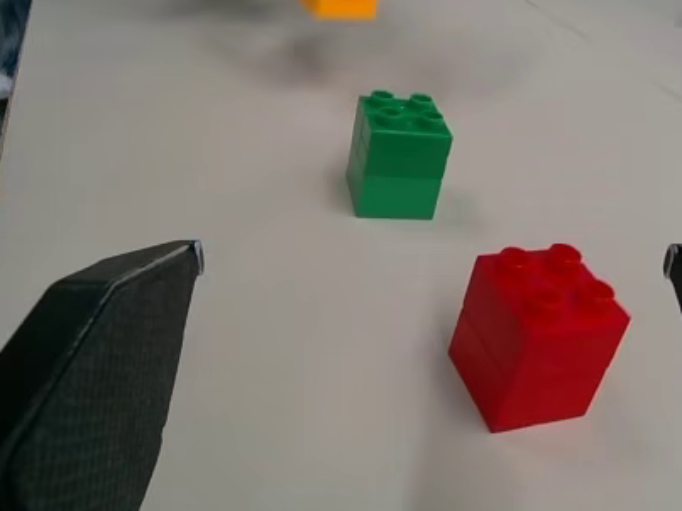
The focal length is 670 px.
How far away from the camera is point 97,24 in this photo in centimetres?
36.9

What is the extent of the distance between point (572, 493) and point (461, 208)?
0.131 m

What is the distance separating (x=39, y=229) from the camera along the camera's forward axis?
226 millimetres

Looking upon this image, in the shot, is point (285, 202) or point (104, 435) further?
point (285, 202)

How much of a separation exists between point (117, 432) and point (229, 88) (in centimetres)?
27.0

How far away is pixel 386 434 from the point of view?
17.6cm

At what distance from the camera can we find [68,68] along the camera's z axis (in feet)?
1.061

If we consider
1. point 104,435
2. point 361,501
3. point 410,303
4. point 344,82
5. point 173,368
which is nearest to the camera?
point 104,435

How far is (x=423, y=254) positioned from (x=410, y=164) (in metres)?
0.033

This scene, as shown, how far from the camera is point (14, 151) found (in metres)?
0.259

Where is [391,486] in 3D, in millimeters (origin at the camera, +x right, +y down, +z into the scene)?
(12, 55, 163)

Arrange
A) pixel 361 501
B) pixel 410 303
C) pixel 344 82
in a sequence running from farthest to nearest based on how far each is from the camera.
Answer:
pixel 344 82, pixel 410 303, pixel 361 501

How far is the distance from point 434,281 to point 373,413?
63mm

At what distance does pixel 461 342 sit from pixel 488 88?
0.747ft

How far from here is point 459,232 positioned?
256 mm

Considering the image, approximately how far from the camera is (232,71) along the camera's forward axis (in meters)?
0.340

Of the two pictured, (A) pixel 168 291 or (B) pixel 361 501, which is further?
(B) pixel 361 501

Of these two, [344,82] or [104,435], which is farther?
[344,82]

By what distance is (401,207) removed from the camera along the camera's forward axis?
250 mm

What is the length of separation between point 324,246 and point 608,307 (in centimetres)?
10.6

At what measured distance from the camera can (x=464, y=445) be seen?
17.4 centimetres

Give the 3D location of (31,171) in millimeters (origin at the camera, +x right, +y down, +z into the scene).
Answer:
(-112, -31, 250)

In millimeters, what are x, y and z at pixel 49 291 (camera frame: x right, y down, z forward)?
(-31, 4, 75)
